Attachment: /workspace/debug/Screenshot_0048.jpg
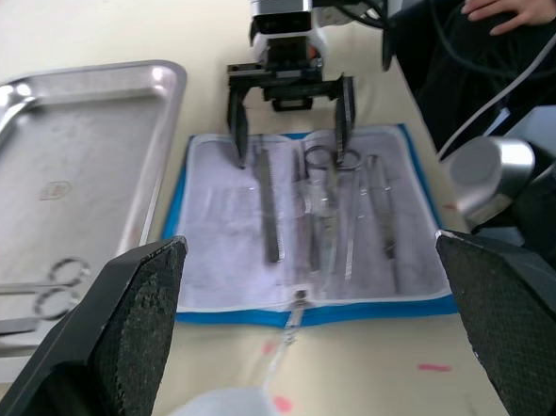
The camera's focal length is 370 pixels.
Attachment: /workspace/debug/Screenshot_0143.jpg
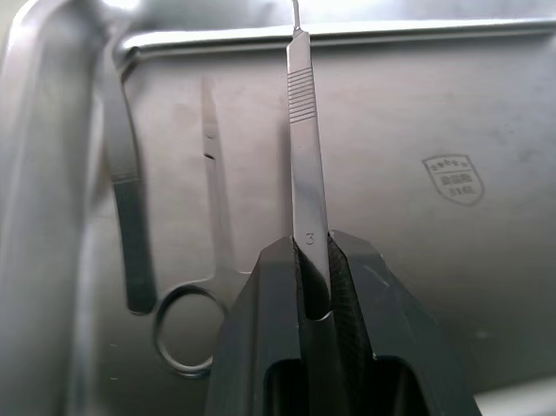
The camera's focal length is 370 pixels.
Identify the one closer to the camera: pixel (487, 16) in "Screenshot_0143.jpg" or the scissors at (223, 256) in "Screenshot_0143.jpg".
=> scissors at (223, 256) in "Screenshot_0143.jpg"
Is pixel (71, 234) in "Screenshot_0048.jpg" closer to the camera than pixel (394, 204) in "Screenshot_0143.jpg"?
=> no
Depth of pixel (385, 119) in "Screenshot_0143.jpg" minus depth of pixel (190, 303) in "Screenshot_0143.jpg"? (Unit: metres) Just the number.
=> 0.048
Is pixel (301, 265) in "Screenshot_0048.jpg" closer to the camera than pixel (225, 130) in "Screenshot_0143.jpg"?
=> no
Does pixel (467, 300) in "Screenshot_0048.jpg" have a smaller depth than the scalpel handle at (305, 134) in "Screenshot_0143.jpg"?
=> yes
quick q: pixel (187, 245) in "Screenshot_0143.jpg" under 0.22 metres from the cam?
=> yes
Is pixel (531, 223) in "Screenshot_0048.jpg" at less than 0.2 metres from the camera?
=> no
